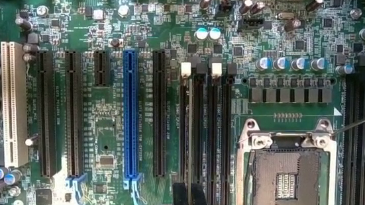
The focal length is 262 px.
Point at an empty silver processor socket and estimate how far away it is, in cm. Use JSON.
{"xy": [286, 181], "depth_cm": 19.5}
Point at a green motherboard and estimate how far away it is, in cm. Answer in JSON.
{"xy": [108, 141], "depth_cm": 19.3}
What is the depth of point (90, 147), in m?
0.194
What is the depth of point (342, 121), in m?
0.195
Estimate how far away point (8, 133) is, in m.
0.176
